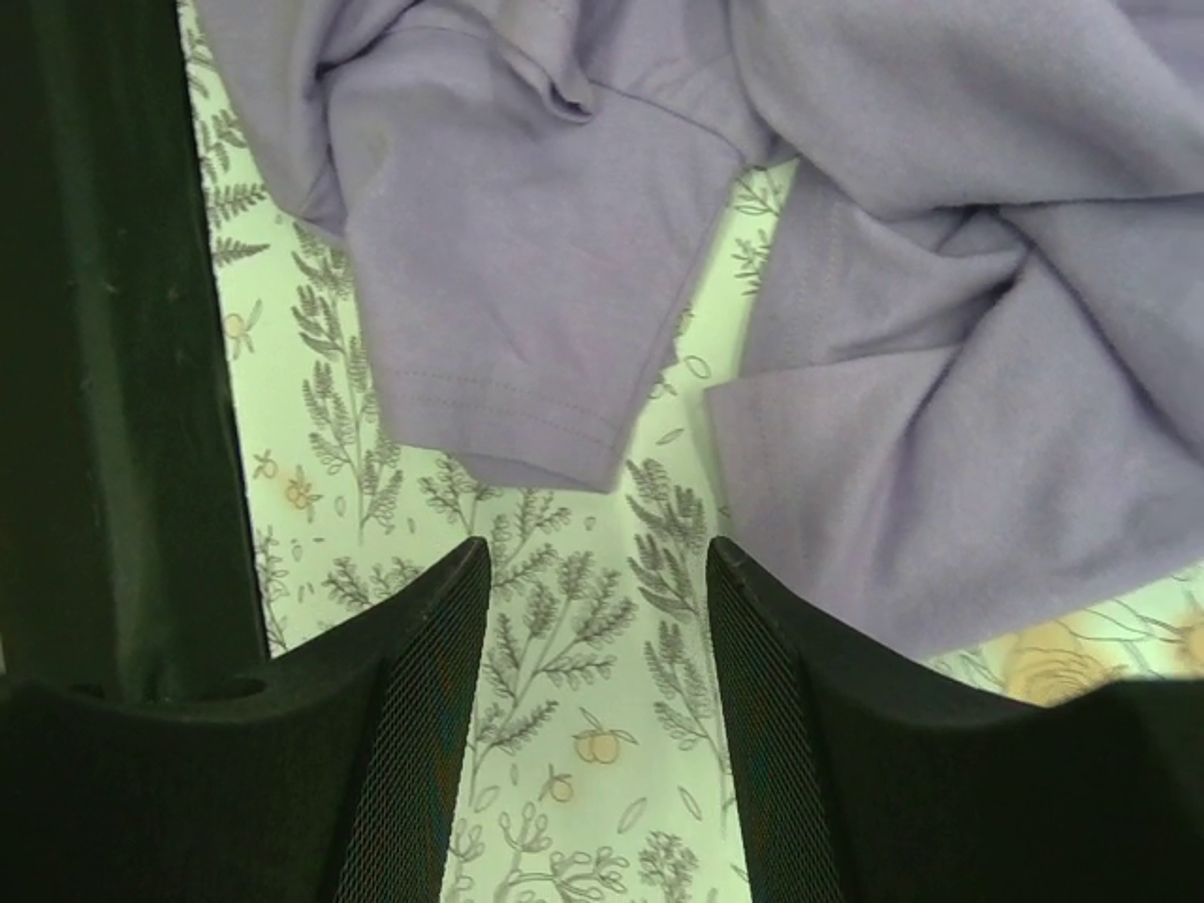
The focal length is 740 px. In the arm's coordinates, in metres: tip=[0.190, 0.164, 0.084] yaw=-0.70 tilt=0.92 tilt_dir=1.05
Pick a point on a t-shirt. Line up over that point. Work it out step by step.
T-shirt: pixel (941, 433)
Where the gripper would land: (657, 530)
Error right in the image: about 0.079 m
Error up in the image: about 0.027 m
Image right, in the arm's axes = (cos(yaw), sin(yaw)) = (cos(-0.70), sin(-0.70)) = (0.765, -0.644)
Image up, in the arm's axes = (-sin(yaw), cos(yaw)) = (0.644, 0.765)
Move = error right * image right + error up * image up = 0.079 * (0.765, -0.644) + 0.027 * (0.644, 0.765) = (0.078, -0.030) m
New position = tip + move = (0.190, 0.164) + (0.078, -0.030) = (0.268, 0.134) m
Length of the move = sqrt(0.078^2 + (-0.030)^2) = 0.084 m
Lined up to begin with (within 0.02 m)? 0.084 >= 0.02, so no
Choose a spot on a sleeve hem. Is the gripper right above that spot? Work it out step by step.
Sleeve hem: pixel (520, 403)
Where the gripper would land: (657, 530)
Error right in the image: about -0.035 m
Error up in the image: about 0.036 m
Image right, in the arm's axes = (cos(yaw), sin(yaw)) = (cos(-0.70), sin(-0.70)) = (0.765, -0.644)
Image up, in the arm's axes = (-sin(yaw), cos(yaw)) = (0.644, 0.765)
Move = error right * image right + error up * image up = -0.035 * (0.765, -0.644) + 0.036 * (0.644, 0.765) = (-0.004, 0.050) m
New position = tip + move = (0.190, 0.164) + (-0.004, 0.050) = (0.186, 0.214) m
Length of the move = sqrt((-0.004)^2 + 0.050^2) = 0.050 m
Lined up (within 0.02 m)? 0.050 >= 0.02, so no
